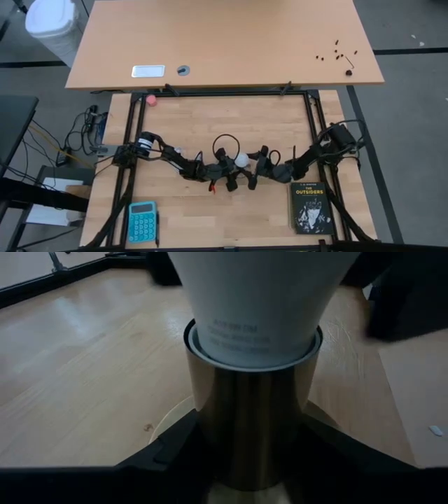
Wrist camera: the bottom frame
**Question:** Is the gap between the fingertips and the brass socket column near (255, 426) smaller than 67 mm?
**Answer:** Yep.

